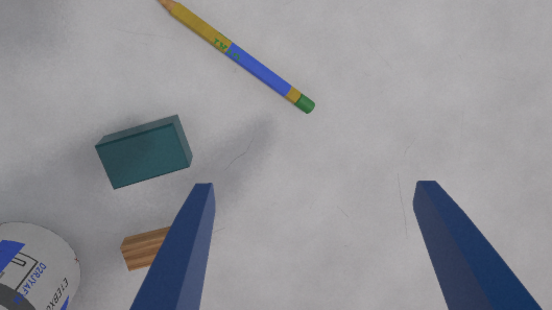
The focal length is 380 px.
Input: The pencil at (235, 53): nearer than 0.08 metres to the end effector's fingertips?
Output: No
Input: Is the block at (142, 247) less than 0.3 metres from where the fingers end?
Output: Yes
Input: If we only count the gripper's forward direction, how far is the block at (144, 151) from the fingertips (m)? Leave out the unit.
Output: 0.085
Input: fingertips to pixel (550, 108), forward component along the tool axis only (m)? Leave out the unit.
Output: 0.137
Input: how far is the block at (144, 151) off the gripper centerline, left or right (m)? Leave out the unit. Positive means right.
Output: -0.091
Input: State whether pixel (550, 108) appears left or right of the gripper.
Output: right
